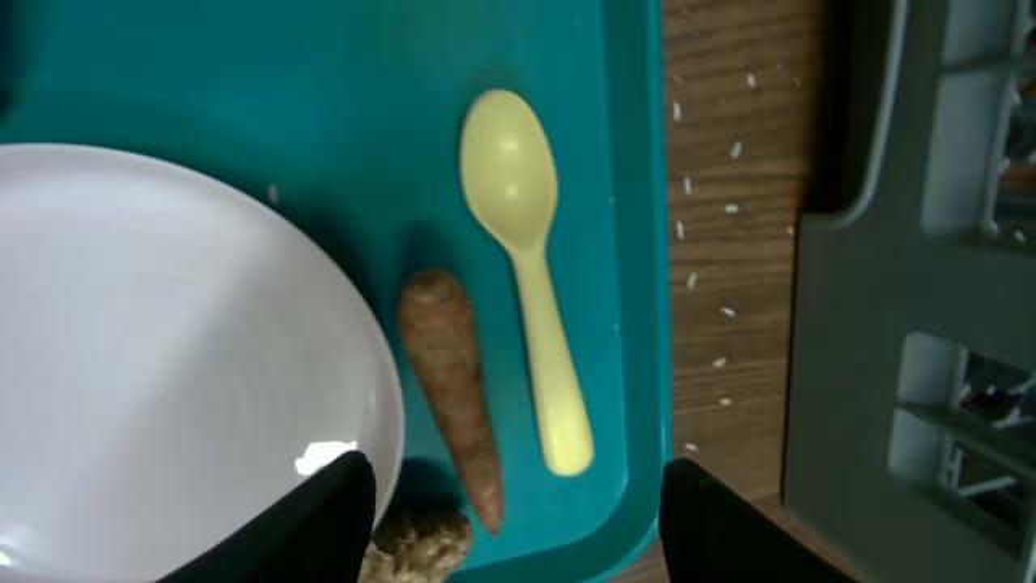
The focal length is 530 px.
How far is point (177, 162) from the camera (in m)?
0.171
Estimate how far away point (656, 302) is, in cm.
20.7
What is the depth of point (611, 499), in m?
0.248
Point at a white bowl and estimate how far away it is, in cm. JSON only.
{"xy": [196, 355], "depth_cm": 18.9}
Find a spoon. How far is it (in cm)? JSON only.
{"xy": [509, 177], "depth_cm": 18.3}
